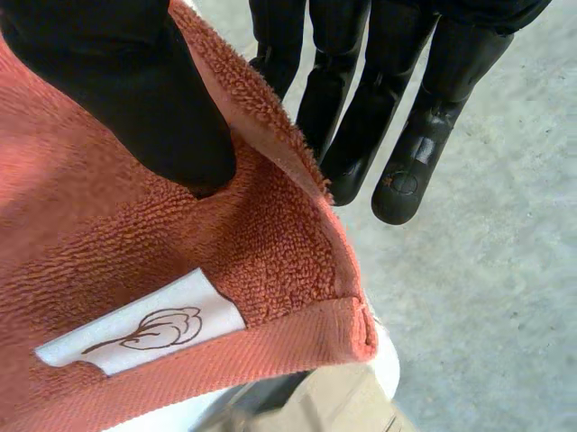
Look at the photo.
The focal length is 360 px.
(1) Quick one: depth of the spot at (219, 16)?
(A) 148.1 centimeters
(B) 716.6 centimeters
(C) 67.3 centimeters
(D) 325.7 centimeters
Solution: (C)
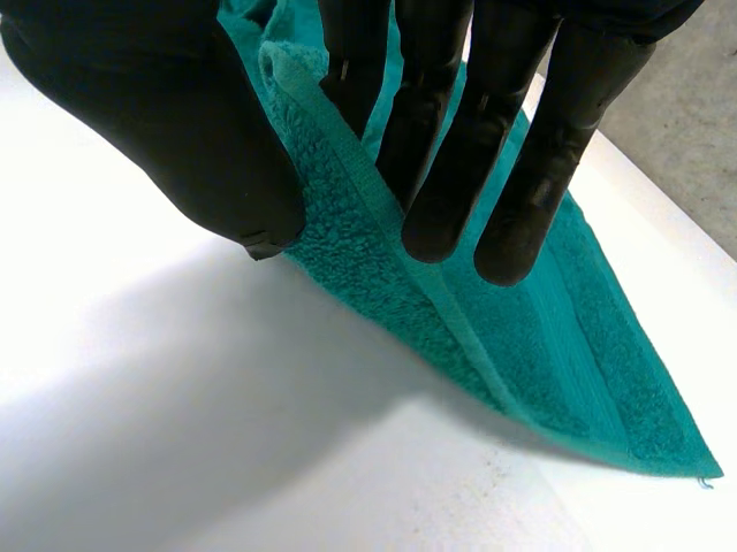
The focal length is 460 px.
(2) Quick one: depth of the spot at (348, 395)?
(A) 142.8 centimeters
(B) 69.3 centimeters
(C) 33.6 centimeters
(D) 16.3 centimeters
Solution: (D)
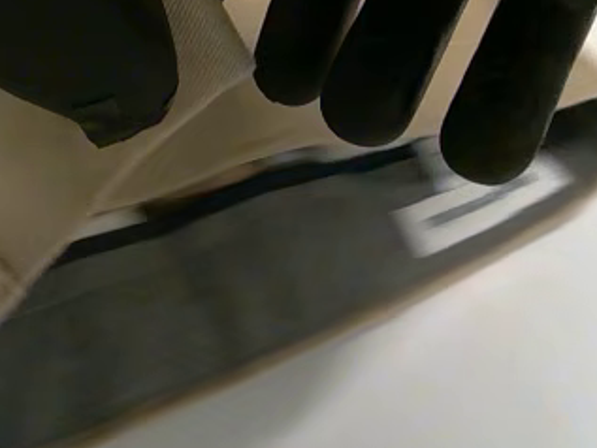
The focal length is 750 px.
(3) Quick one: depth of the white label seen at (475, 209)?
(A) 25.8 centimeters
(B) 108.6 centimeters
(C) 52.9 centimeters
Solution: (A)
